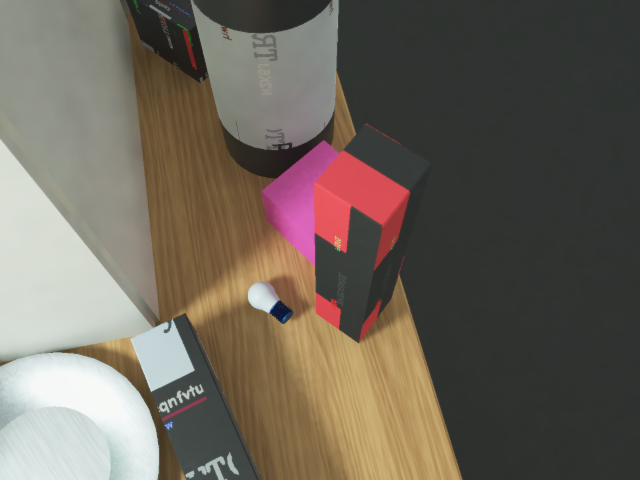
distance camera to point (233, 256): 0.456 metres.
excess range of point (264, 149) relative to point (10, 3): 0.200 metres.
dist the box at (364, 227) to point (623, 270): 1.002 metres.
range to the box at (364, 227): 0.277 metres.
